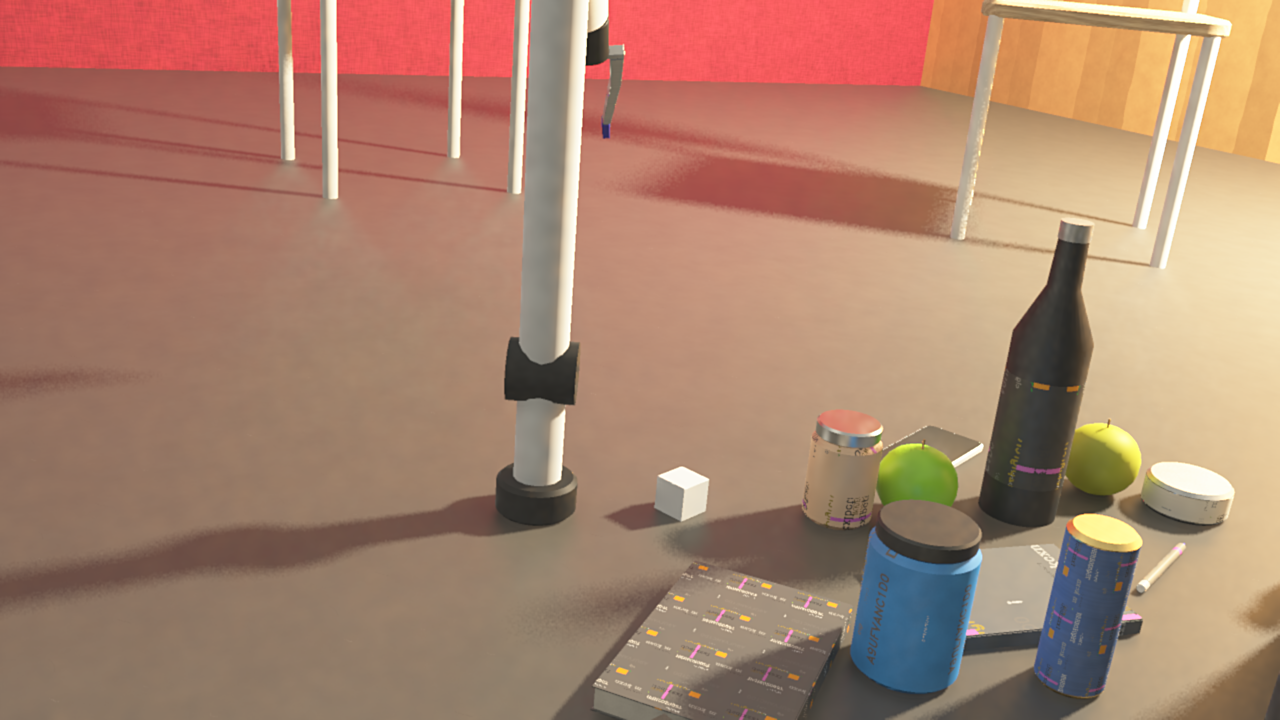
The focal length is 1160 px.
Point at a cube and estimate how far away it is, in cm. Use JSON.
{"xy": [681, 493], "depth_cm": 109.1}
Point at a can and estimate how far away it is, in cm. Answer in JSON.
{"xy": [1187, 493], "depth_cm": 117.3}
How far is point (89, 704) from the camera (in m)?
0.785
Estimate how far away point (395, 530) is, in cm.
104.1
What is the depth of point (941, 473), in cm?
110.5
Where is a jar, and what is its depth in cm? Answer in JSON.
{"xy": [916, 596], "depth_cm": 83.7}
